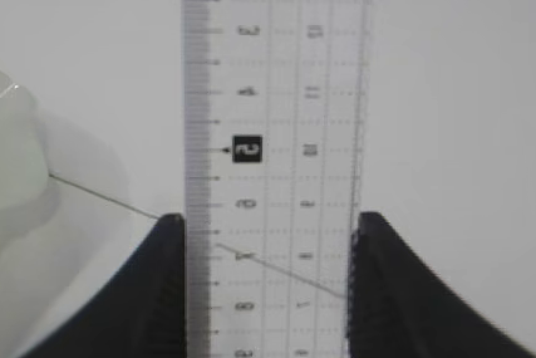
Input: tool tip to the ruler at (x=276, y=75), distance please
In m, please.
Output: 0.034 m
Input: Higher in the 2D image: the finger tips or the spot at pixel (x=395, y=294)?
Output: the finger tips
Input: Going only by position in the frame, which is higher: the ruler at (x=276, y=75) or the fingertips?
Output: the ruler at (x=276, y=75)
